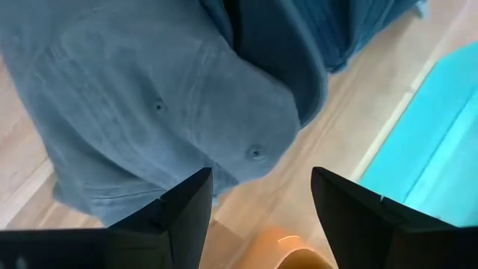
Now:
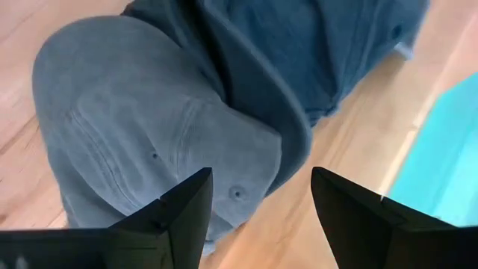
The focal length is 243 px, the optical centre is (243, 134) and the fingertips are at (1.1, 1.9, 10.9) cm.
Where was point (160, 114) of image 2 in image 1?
[167, 60]
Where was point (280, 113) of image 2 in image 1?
[295, 65]
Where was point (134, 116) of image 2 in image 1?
[136, 62]
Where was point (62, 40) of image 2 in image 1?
out of view
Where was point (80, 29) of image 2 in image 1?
out of view
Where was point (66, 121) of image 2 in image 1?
[47, 59]
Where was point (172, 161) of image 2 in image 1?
[185, 114]
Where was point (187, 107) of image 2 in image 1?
[201, 53]
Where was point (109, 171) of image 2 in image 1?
[106, 122]
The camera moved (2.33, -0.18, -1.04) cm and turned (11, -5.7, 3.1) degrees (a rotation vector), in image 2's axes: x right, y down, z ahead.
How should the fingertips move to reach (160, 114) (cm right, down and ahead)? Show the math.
Match in image 1: (167, 60)
Lens distortion: small
With the camera's turn undone = (167, 60) rotated by (-11, 5.7, -3.1) degrees = (193, 113)
Parallax in x = 193 - 160 = 33 px
Pixels from centre = 193 - 243 = -50 px
Depth = (focal length * move right - pixels from centre * move ahead) / parallax = (243 * 2.33 - (-50) * (-1.04)) / 33 = (566.19 - 52) / 33 = 514.19 / 33 = 15.6 cm
Right of the camera = (x - centre x) * depth / focal length = (160 - 243) * 15.6 / 243 = -5.3 cm
Down from the camera = (y - centre y) * depth / focal length = (114 - 134) * 15.6 / 243 = -1.3 cm
From the fingertips = (right, down, depth) - fingertips = (-5.3, -1.3, 15.6) - (1.1, 1.9, 10.9) = (-6.4, -3.2, 4.7) cm
Between the fingers? no
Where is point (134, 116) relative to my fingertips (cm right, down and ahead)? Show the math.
Match in image 1: (136, 62)
Lens distortion: small
With the camera's turn undone = (136, 62) rotated by (-11, 5.7, -3.1) degrees = (165, 117)
Parallax in x = 165 - 134 = 31 px
Pixels from centre = 165 - 243 = -78 px
Depth = (focal length * move right - pixels from centre * move ahead) / parallax = (243 * 2.33 - (-78) * (-1.04)) / 31 = (566.19 - 81.12) / 31 = 485.07 / 31 = 15.6 cm
Right of the camera = (x - centre x) * depth / focal length = (134 - 243) * 15.6 / 243 = -7.0 cm
Down from the camera = (y - centre y) * depth / focal length = (116 - 134) * 15.6 / 243 = -1.2 cm
From the fingertips = (right, down, depth) - fingertips = (-7.0, -1.2, 15.6) - (1.1, 1.9, 10.9) = (-8.1, -3.1, 4.7) cm
Between the fingers? no
